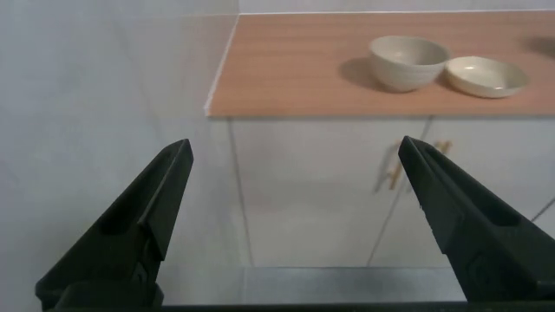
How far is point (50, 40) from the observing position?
18.0cm

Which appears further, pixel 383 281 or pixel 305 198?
pixel 383 281

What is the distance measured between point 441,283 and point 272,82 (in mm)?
975

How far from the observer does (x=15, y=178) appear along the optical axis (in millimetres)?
156

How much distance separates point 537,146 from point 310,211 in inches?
20.27

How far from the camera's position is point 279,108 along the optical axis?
0.486m

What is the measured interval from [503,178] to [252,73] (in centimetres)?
63.1

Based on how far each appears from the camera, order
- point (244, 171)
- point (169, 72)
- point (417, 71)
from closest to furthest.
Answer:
1. point (169, 72)
2. point (417, 71)
3. point (244, 171)

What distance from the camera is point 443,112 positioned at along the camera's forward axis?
0.493 metres

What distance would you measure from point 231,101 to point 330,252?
642 millimetres

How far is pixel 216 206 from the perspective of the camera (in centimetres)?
57.8

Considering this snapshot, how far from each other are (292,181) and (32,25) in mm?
536

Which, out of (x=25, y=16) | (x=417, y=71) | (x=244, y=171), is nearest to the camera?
(x=25, y=16)

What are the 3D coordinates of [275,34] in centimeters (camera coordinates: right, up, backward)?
(-0.5, 33.7, -76.4)

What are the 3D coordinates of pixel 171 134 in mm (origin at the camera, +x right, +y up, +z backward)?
(-137, 31, -365)

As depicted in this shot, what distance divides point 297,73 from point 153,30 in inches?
12.75

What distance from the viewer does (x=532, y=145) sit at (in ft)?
1.912

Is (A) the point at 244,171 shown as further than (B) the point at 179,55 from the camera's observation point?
Yes

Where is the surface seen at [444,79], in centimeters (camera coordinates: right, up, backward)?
(33.7, 16.0, -56.5)

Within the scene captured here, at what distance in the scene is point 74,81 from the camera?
19.9 cm

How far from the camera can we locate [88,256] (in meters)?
0.070

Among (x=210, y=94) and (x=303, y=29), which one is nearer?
(x=210, y=94)

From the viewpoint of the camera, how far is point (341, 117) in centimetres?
51.7
